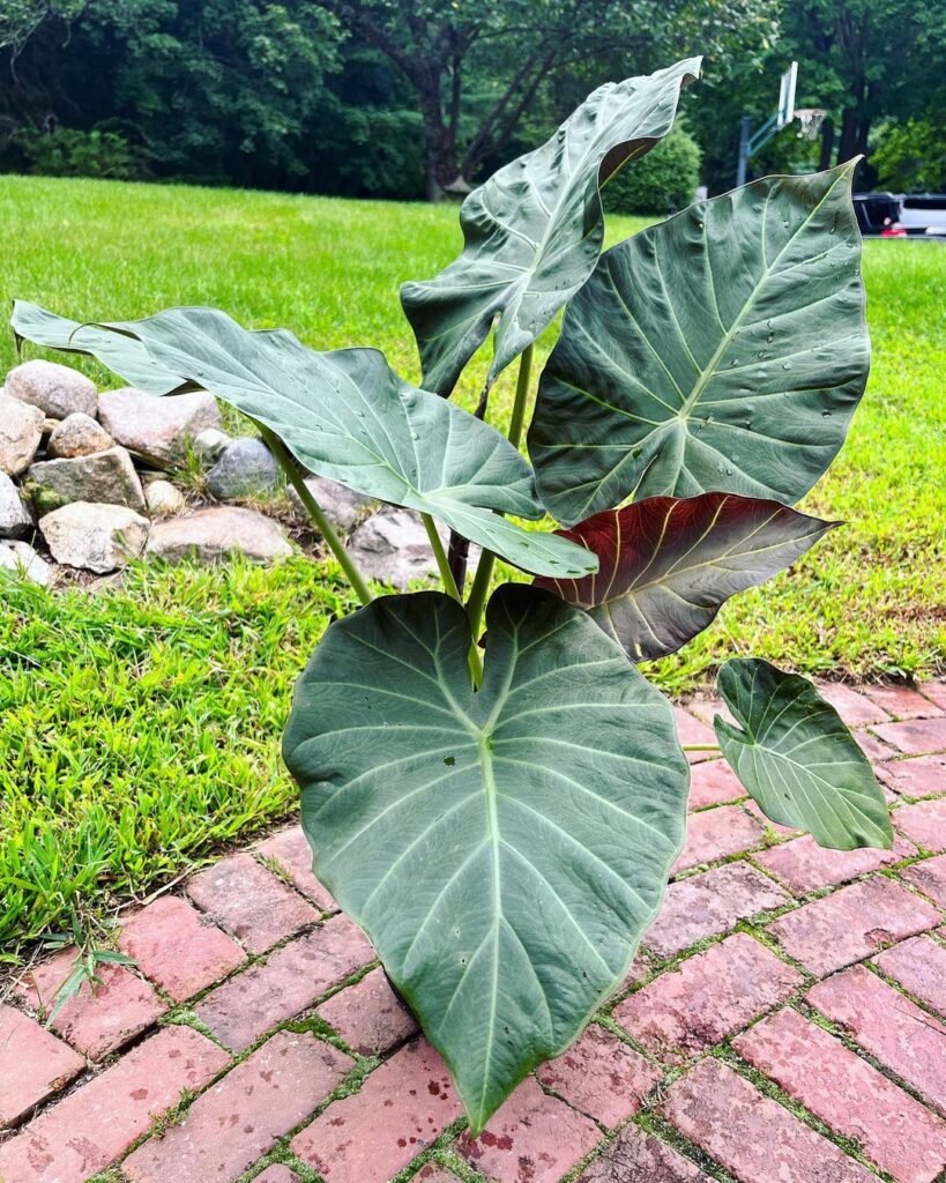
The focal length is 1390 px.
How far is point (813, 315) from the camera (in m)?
1.409
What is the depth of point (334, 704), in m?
1.238
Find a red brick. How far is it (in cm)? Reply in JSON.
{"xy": [706, 998], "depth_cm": 156.5}
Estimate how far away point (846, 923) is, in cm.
169.0
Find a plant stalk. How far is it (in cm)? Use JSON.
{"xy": [315, 514], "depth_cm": 140.4}
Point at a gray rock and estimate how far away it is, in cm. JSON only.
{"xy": [217, 536], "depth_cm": 247.5}
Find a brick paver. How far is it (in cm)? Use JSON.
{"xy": [251, 901], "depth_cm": 168.5}
